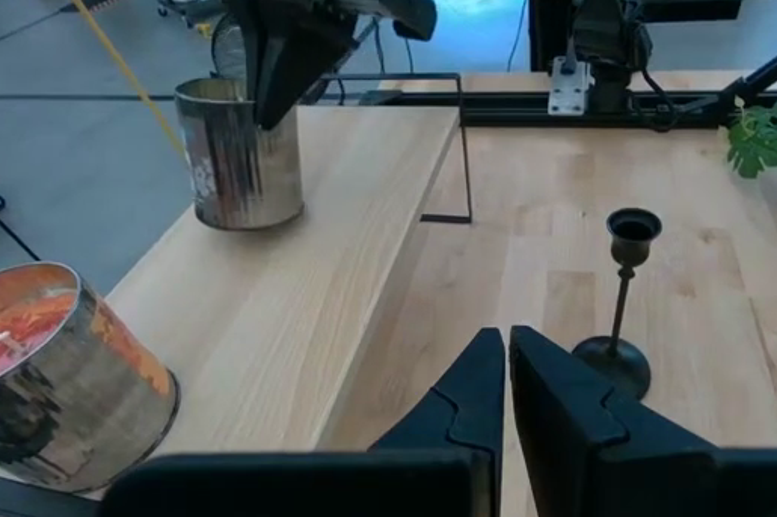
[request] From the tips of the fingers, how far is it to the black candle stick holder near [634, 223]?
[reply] 22.5 centimetres away.
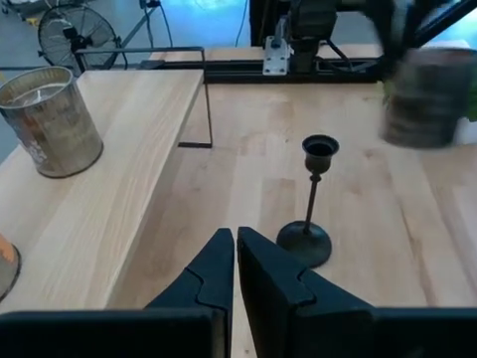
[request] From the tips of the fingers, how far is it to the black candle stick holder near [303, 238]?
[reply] 32.5 centimetres away.
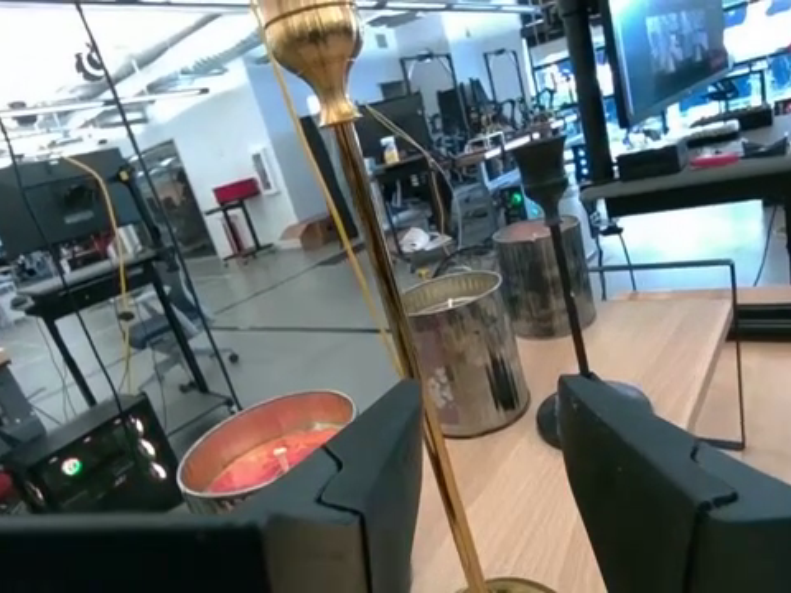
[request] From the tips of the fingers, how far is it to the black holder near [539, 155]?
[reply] 19.2 centimetres away.
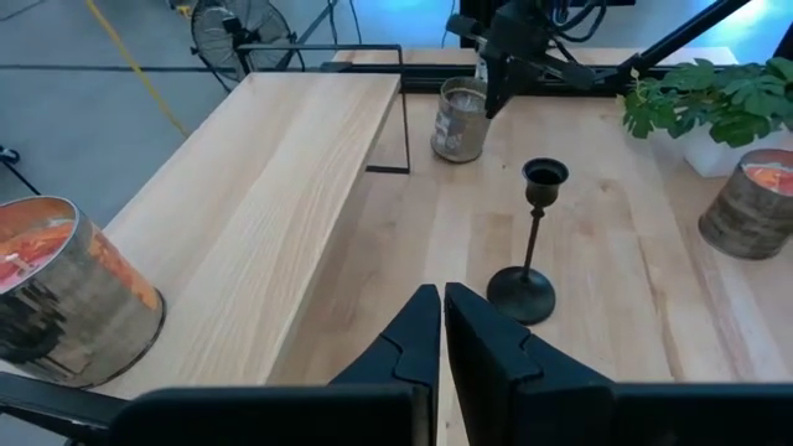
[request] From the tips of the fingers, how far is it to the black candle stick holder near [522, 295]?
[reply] 32.0 centimetres away.
